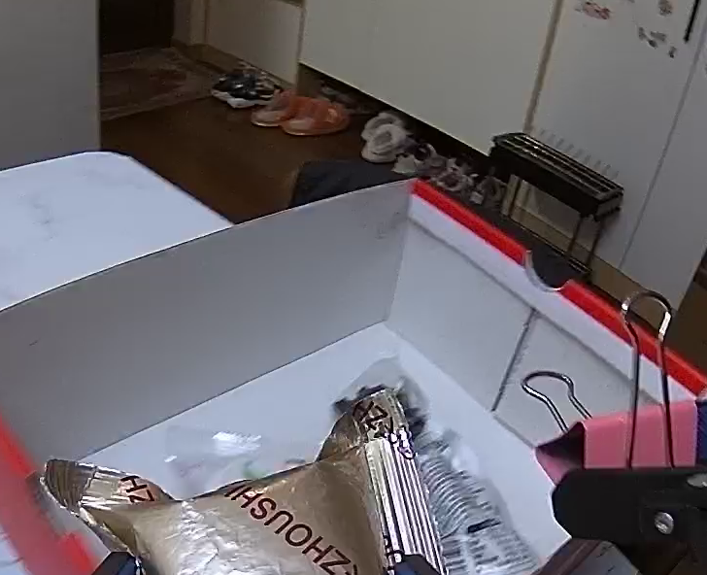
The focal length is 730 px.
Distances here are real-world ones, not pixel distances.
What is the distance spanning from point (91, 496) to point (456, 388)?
0.321 metres

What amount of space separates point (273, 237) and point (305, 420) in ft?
0.344

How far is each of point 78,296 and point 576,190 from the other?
1692mm

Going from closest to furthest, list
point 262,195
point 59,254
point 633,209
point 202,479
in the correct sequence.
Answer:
point 202,479, point 59,254, point 633,209, point 262,195

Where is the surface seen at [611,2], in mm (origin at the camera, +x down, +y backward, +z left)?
(-756, -1720, -681)

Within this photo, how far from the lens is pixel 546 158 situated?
1913 millimetres

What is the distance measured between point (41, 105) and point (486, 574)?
3.998 feet

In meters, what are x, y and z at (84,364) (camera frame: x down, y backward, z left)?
(0.034, -0.322, 0.125)

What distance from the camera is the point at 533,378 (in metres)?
0.399

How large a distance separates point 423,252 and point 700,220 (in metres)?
1.554

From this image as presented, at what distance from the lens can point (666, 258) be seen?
72.12 inches

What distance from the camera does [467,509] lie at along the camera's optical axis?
0.340 metres

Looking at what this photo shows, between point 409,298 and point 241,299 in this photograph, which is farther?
point 409,298

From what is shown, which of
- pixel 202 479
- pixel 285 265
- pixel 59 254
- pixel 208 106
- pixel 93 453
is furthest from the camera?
pixel 208 106

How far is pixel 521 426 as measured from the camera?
41.6 centimetres

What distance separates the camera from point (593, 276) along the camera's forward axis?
2001 millimetres

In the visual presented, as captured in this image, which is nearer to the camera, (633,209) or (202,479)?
(202,479)

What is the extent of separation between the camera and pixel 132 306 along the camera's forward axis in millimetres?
328

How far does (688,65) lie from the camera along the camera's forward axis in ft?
5.325

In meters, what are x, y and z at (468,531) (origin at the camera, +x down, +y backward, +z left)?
(0.116, -0.334, -0.057)

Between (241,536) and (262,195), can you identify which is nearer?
(241,536)

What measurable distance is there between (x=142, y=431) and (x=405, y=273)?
0.190 m

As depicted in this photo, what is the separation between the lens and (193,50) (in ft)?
10.024
